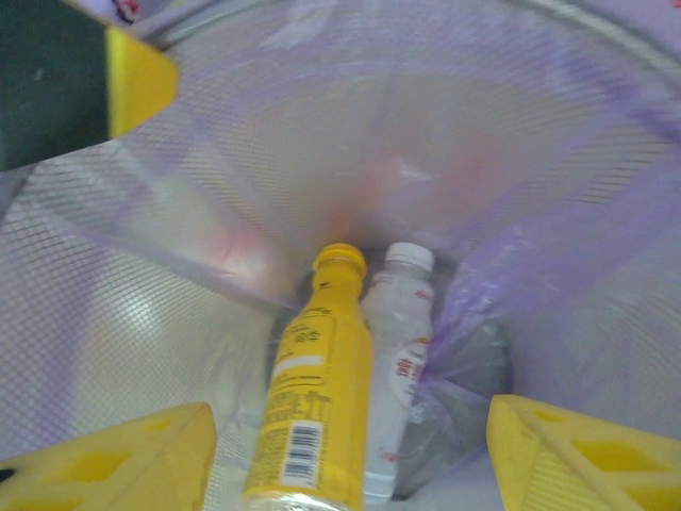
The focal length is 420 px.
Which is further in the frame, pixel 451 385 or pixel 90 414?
pixel 451 385

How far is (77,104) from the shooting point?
5.14 inches

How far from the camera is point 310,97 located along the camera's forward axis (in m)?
0.20

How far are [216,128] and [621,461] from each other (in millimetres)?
198

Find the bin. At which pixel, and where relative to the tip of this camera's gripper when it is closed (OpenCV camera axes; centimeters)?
[129,277], offset (-11.3, -2.6, 12.0)

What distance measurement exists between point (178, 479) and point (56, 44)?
12.4cm

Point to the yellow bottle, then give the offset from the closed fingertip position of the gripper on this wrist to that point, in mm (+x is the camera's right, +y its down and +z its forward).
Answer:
(314, 395), offset (-19, 45, 149)

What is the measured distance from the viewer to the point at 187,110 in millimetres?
185

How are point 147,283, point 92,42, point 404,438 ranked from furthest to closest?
point 404,438, point 147,283, point 92,42

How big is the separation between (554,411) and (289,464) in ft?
0.55

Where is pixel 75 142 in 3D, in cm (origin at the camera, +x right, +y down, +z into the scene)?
(-8.9, -3.8, 13.6)

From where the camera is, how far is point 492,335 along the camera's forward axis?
0.37 meters

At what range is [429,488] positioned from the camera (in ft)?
1.09

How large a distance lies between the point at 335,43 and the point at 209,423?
156mm

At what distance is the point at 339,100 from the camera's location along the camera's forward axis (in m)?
0.21

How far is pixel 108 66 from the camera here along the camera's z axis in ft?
0.43

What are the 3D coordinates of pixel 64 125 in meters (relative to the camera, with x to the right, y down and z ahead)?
(-0.089, -0.042, 0.131)

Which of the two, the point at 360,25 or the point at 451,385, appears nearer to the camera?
the point at 360,25

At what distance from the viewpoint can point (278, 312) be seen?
15.03 inches
